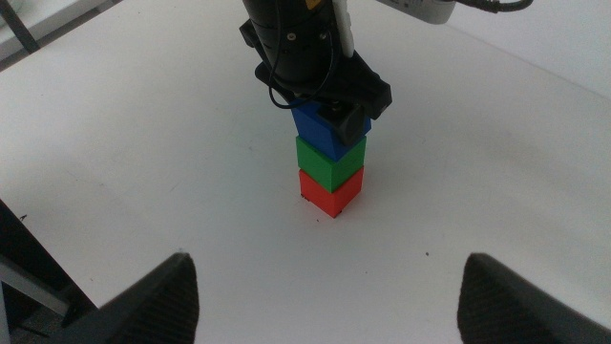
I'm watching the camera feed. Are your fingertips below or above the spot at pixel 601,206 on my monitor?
below
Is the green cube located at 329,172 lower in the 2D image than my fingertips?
no
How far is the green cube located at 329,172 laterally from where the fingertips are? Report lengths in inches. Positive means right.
+0.6
